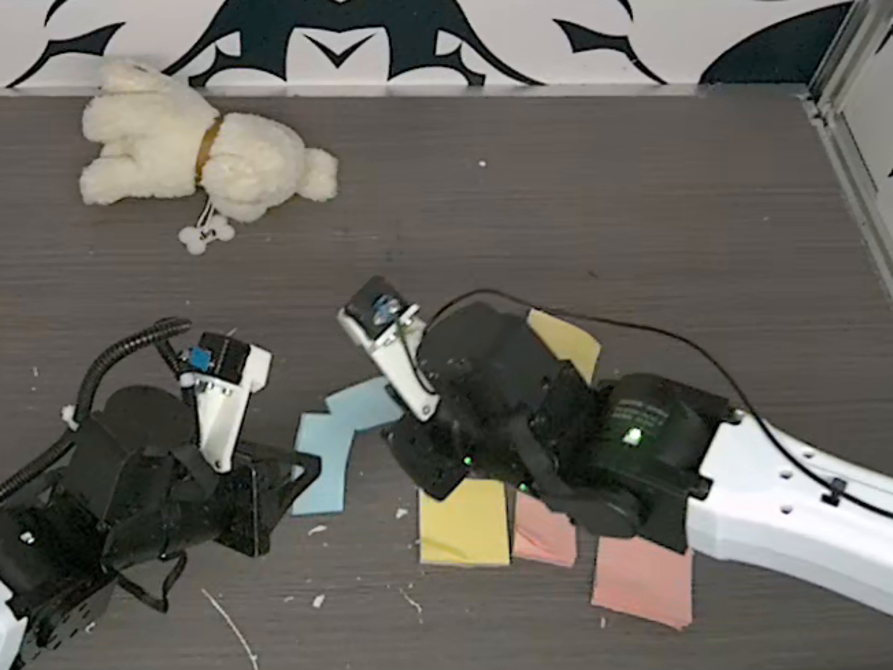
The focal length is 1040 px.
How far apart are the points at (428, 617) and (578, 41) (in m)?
0.684
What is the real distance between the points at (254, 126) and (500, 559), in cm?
47.8
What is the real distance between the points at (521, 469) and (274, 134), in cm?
55.7
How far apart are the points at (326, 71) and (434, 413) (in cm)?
64.3
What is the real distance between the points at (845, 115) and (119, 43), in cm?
88.0
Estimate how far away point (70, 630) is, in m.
0.611
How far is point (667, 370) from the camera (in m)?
0.997
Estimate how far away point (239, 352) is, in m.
0.730
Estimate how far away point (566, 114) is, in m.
1.230
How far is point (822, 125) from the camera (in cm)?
124.1
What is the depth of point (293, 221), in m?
1.097
